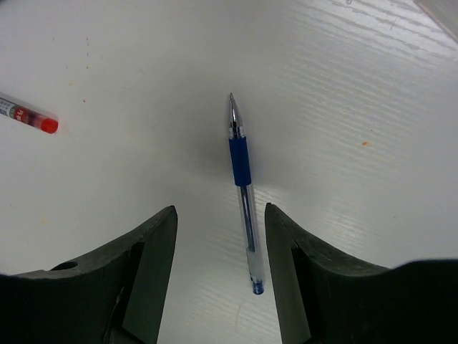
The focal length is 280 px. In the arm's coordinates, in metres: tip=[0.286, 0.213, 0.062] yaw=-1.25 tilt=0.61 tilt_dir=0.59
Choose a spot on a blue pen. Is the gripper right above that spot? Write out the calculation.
Blue pen: pixel (237, 140)
Spot straight below the gripper: (232, 187)
Error right in the image ≈ 0.005 m
Error up in the image ≈ 0.033 m
Image right, in the arm's axes = (cos(yaw), sin(yaw)) = (cos(-1.25), sin(-1.25)) = (0.315, -0.949)
Image up, in the arm's axes = (-sin(yaw), cos(yaw)) = (0.949, 0.315)
Move = error right × image right + error up × image up = 0.005 × (0.315, -0.949) + 0.033 × (0.949, 0.315) = (0.033, 0.006) m
Target = tip + move = (0.286, 0.213) + (0.033, 0.006) = (0.319, 0.219) m
Length of the move = √(0.033² + 0.006²) = 0.034 m
Lined up (within 0.02 m)? 0.034 ≥ 0.02, so no
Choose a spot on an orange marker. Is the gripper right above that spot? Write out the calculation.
Orange marker: pixel (21, 114)
Spot straight below the gripper: (232, 187)
Error right in the image ≈ -0.140 m
Error up in the image ≈ 0.048 m
Image right, in the arm's axes = (cos(yaw), sin(yaw)) = (cos(-1.25), sin(-1.25)) = (0.315, -0.949)
Image up, in the arm's axes = (-sin(yaw), cos(yaw)) = (0.949, 0.315)
Move = error right × image right + error up × image up = -0.140 × (0.315, -0.949) + 0.048 × (0.949, 0.315) = (0.001, 0.148) m
Target = tip + move = (0.286, 0.213) + (0.001, 0.148) = (0.287, 0.361) m
Length of the move = √(0.001² + 0.148²) = 0.148 m
Lined up (within 0.02 m)? 0.148 ≥ 0.02, so no
